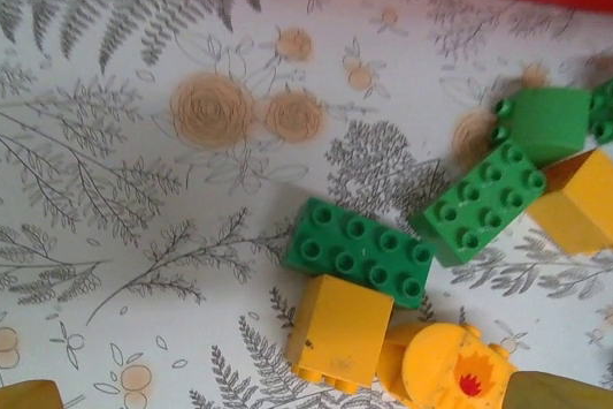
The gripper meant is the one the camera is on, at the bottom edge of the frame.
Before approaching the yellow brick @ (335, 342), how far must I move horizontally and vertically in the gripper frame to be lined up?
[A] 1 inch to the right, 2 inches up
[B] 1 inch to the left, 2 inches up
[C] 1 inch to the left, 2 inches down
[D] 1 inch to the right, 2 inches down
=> [D]
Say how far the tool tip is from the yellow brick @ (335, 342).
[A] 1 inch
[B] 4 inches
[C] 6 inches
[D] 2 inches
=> [B]
